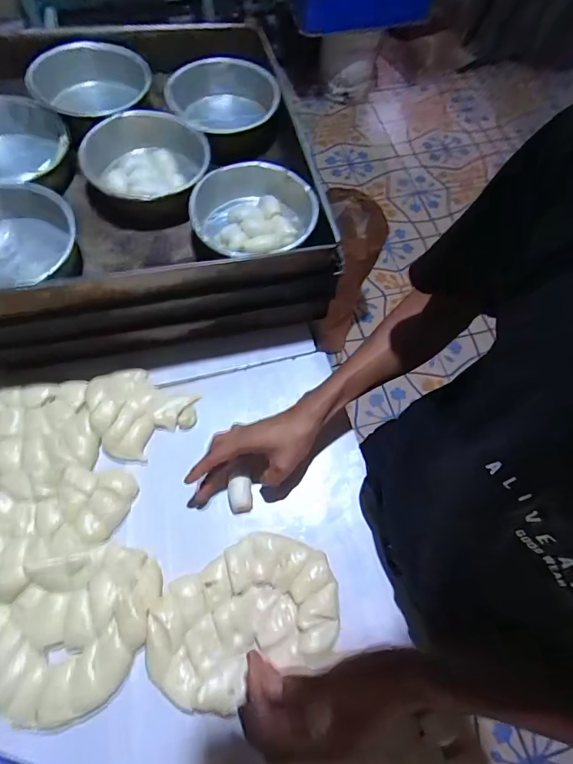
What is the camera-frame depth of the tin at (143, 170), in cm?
55.1
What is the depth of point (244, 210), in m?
0.51
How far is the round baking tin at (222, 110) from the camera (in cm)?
62.4
